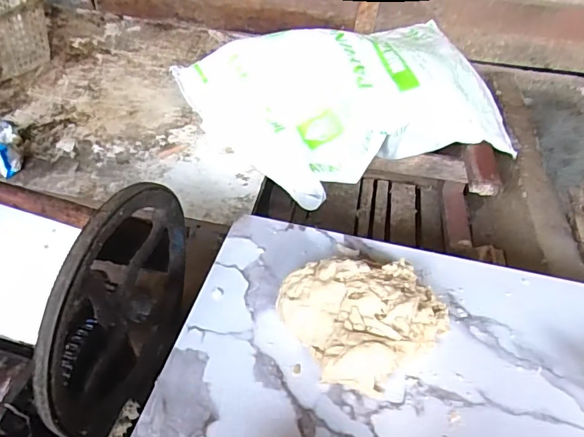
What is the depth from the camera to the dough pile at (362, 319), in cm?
47.4
